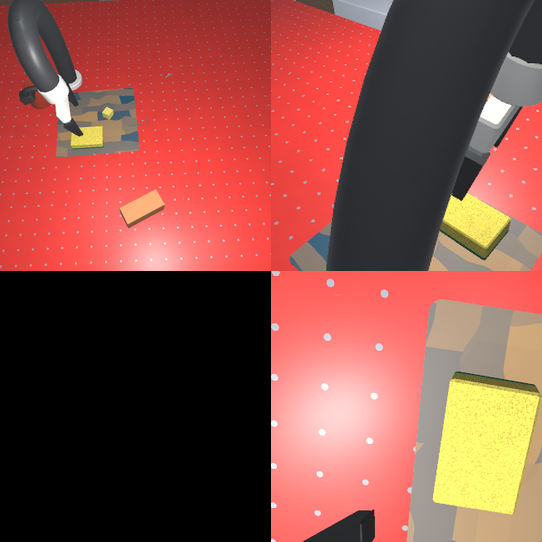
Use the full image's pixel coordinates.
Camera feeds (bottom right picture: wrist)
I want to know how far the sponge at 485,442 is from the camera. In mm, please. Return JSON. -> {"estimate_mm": 228}
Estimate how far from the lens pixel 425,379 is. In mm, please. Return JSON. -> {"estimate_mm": 255}
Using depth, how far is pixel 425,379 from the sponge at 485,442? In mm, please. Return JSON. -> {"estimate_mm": 69}
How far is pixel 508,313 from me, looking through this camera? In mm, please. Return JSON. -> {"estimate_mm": 224}
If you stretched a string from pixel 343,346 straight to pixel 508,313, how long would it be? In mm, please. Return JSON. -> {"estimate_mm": 127}
